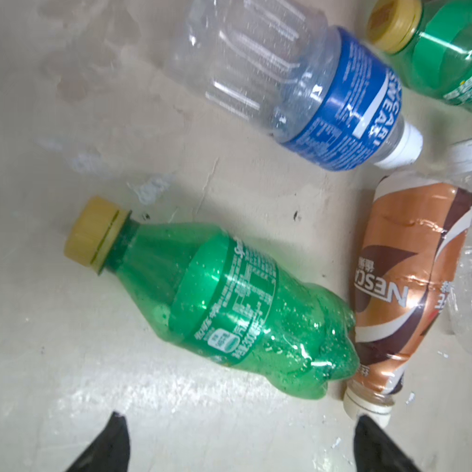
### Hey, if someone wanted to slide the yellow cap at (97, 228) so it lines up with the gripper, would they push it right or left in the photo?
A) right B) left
A

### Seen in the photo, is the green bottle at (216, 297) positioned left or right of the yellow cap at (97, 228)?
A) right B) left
A

